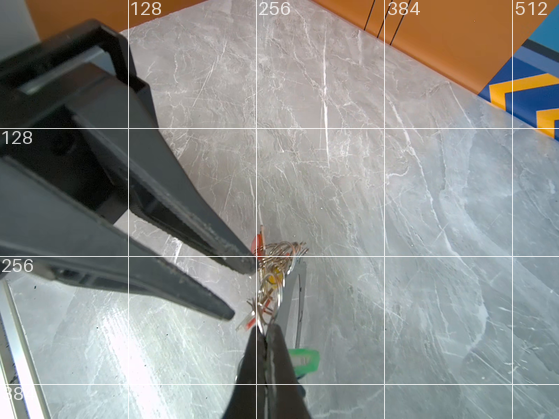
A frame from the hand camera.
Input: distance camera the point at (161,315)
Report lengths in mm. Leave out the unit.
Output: 238
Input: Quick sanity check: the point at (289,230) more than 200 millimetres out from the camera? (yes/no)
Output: Yes
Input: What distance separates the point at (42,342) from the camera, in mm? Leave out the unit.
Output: 218
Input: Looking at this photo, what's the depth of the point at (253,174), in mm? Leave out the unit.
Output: 325
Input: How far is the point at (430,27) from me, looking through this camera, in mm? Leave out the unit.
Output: 468
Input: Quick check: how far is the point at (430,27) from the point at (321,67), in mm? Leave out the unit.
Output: 231
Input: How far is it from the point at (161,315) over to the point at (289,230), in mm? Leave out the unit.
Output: 164
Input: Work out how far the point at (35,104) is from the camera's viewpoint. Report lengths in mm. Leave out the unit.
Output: 66
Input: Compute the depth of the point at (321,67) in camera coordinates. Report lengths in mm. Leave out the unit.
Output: 448
